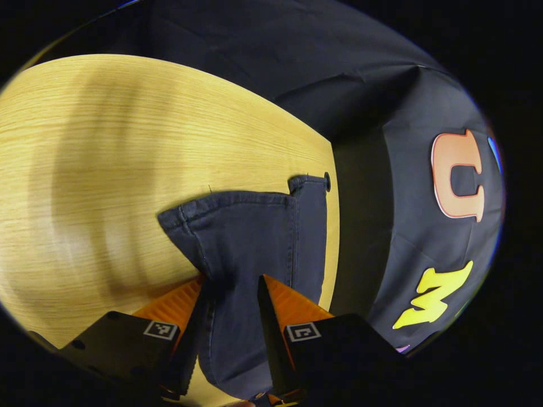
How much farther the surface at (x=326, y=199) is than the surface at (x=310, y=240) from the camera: 11 centimeters.
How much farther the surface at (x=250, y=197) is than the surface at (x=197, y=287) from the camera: 8 centimeters.
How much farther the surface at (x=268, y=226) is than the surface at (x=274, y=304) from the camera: 12 centimeters.
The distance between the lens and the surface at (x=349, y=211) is 56 centimeters.
